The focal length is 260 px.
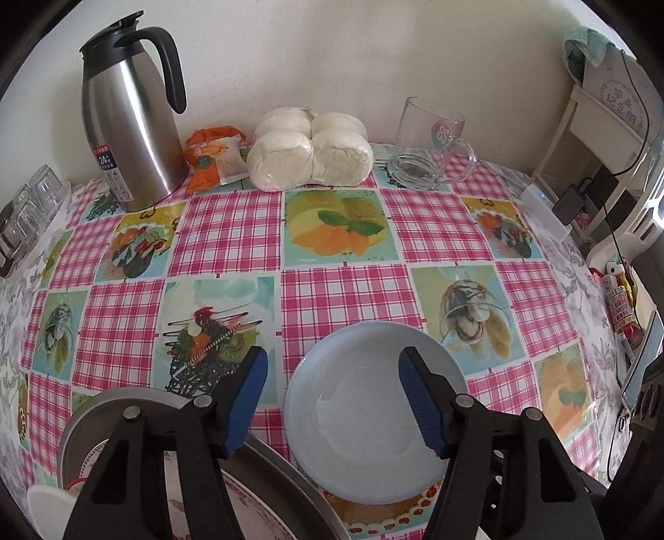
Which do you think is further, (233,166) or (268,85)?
(268,85)

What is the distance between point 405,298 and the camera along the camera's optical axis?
0.752 ft

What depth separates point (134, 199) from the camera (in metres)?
0.256

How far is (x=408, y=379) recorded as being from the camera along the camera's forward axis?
0.339 feet

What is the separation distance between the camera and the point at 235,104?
0.321 m

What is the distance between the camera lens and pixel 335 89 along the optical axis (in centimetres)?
32.5

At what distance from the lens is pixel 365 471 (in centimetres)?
12.9

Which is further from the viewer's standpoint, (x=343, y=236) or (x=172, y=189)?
(x=172, y=189)

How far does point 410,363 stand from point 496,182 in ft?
1.380

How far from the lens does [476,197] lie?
1.073 feet

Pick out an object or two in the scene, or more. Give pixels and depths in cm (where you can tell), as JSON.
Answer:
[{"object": "steel jug", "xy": [129, 136]}, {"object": "plate", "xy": [356, 416], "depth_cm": 15.2}, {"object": "metal tray", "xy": [290, 478], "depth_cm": 10.1}, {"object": "worktop", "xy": [341, 300], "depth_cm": 22.4}, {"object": "glass mug", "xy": [432, 145]}]

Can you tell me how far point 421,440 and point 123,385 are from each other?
0.252 meters

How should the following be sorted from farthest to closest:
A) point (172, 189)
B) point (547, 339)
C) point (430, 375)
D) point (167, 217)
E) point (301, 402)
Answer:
1. point (172, 189)
2. point (167, 217)
3. point (547, 339)
4. point (301, 402)
5. point (430, 375)

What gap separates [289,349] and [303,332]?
19mm

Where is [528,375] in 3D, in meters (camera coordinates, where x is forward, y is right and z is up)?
(0.192, 0.204, -0.093)

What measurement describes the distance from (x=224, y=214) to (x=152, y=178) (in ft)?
0.421

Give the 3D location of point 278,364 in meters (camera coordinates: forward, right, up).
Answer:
(0.192, -0.041, -0.062)

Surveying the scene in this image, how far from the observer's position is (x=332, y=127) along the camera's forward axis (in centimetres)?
25.8
